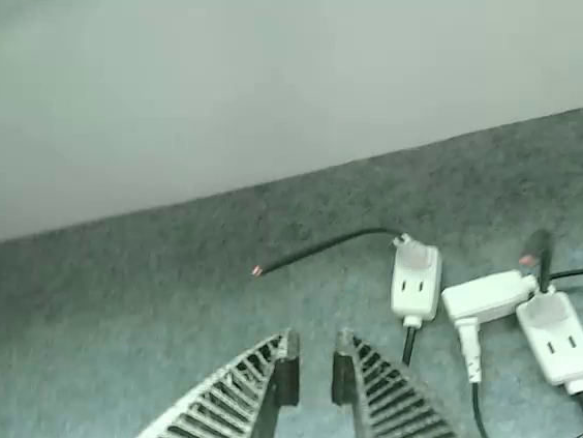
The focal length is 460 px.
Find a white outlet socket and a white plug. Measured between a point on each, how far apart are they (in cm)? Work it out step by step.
White outlet socket: pixel (415, 282), depth ≈ 31.4 cm
White plug: pixel (485, 296), depth ≈ 28.5 cm
Gap across the image ≈ 3.8 cm
Depth gap = 31.4 - 28.5 = 2.9 cm
Straight-line distance = sqrt(gap across the image^2 + depth gap^2) = sqrt(3.8^2 + 2.9^2) = 4.8 cm
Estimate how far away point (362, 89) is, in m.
0.336
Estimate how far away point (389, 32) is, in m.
0.296
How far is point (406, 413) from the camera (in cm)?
9.3
